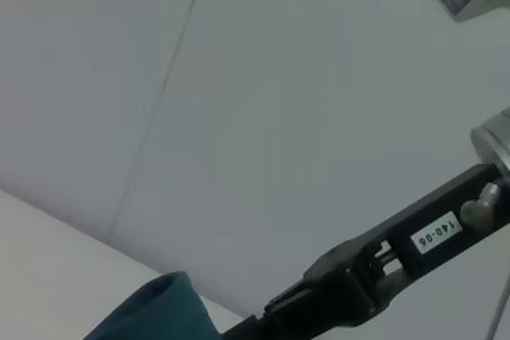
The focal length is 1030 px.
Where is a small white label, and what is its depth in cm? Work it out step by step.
Location: (446, 225)
Opposite edges: (416, 246), (457, 220)
Size in pixels = sqrt((457 - 416)**2 + (246 - 220)**2) = 49 px
True size ~ 2.3 cm
Distance = focal length * true size / size in pixels = 1030 * 2.3 / 49 = 48.3 cm
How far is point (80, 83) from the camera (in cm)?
109.0
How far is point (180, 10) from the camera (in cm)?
104.6
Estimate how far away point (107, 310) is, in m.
0.811
